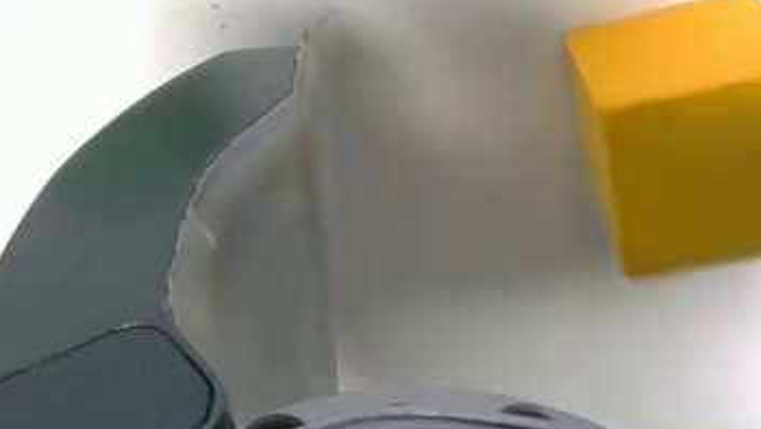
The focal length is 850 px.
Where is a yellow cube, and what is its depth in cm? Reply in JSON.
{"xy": [699, 94], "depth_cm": 15.3}
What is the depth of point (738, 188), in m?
0.160
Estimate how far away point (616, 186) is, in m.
0.162
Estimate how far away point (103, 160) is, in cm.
9.7
